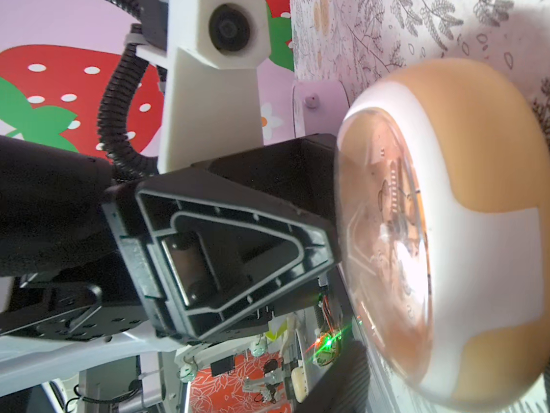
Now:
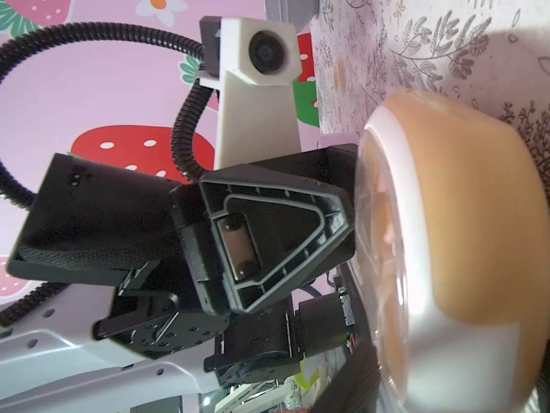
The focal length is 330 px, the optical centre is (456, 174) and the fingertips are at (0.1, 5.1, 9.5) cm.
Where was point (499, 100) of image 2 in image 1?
[549, 58]
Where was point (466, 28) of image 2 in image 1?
out of view
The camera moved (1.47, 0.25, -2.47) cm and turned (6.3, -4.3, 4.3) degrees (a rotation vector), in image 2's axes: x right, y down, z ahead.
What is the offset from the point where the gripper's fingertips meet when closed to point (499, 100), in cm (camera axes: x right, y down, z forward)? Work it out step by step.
Match in image 1: (549, 58)
Lens distortion: small
Corrected for the turn = (549, 58) rotated by (-6.3, 4.3, -4.3) degrees = (565, 88)
Shift in x = 565 - 499 = 66 px
Pixels from centre = 565 - 456 = 109 px
Depth = (focal length · move right - pixels from centre · move ahead) / shift = (330 · 1.47 - 109 · (-2.47)) / 66 = (485.1 - (-269.23)) / 66 = 754.33 / 66 = 11.4 cm
Right of the camera ≈ 1.5 cm
Down from the camera ≈ -2.4 cm
Offset = (right, down, depth) - fingertips = (1.5, -2.4, 11.4) - (0.1, 5.1, 9.5) = (1.4, -7.5, 1.9) cm
Would closing now pinch that exact spot? no
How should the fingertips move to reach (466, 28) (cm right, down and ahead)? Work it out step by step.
Match in image 1: out of view, so can't triangulate
Estimated depth ≈ 12.7 cm
Right of the camera ≈ 0.4 cm
Down from the camera ≈ -5.2 cm
Offset = (right, down, depth) - fingertips = (0.4, -5.2, 12.7) - (0.1, 5.1, 9.5) = (0.3, -10.3, 3.2) cm
Would closing now pinch that exact spot? no
